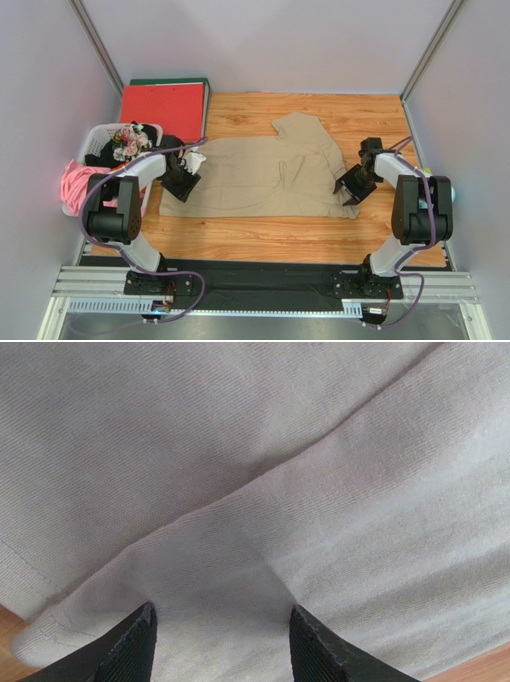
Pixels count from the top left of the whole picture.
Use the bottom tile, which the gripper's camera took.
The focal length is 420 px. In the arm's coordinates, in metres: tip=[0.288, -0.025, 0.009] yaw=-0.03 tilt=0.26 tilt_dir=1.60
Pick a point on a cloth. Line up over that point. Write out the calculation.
Cloth: pixel (349, 472)
Where the gripper would land: (222, 612)
Offset right in the image ≈ 0.034 m
Offset up in the image ≈ 0.055 m
Image right, in the arm's axes = (cos(yaw), sin(yaw)) = (cos(-0.03), sin(-0.03)) = (1.000, -0.030)
Image up, in the arm's axes = (-sin(yaw), cos(yaw)) = (0.030, 1.000)
Move = offset right * image right + offset up * image up = 0.034 * (1.000, -0.030) + 0.055 * (0.030, 1.000) = (0.036, 0.054) m
New position = tip + move = (0.288, -0.025) + (0.036, 0.054) = (0.324, 0.029) m
Length of the move = sqrt(0.036^2 + 0.054^2) = 0.065 m
Lined up before moving (within 0.02 m)? 0.065 >= 0.02, so no
